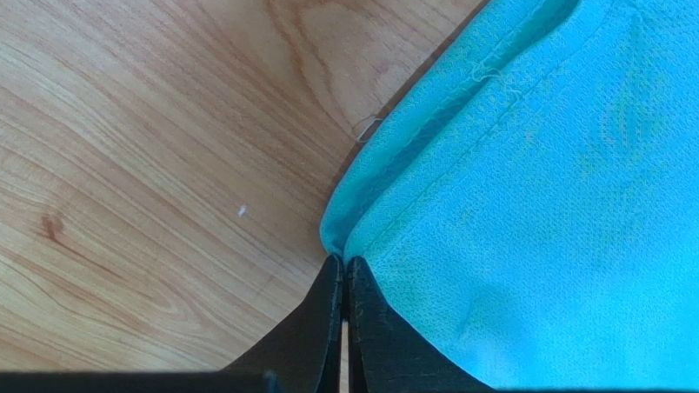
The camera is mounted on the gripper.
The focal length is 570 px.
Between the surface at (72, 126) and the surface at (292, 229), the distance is 5.8 cm.
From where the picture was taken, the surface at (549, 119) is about 14.2 cm away.
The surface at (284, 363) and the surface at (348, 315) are 3.0 cm apart.
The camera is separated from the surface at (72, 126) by 12.6 cm.
